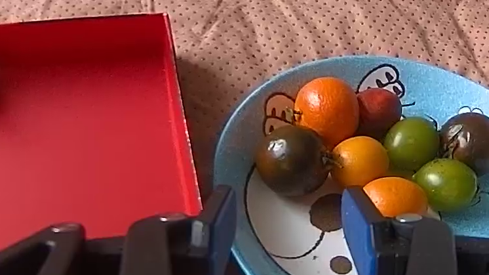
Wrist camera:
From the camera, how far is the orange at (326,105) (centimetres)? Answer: I'd estimate 26 centimetres.
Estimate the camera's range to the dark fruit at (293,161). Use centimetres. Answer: About 24 centimetres.
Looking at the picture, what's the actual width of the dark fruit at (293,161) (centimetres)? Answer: Looks like 4 centimetres.
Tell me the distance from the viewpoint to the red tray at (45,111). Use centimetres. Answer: Roughly 26 centimetres from the viewpoint.
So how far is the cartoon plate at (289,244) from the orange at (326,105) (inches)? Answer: They're about 3 inches apart.
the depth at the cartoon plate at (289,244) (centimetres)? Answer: Depth: 23 centimetres.
